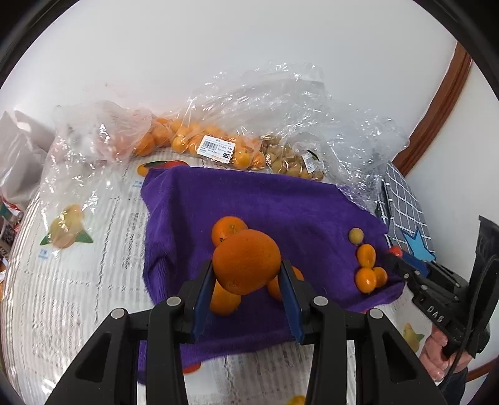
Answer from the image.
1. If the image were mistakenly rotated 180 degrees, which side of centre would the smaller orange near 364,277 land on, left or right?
left
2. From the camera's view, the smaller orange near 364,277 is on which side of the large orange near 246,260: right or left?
right
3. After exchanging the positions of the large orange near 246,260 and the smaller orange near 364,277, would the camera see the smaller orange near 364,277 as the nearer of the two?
yes
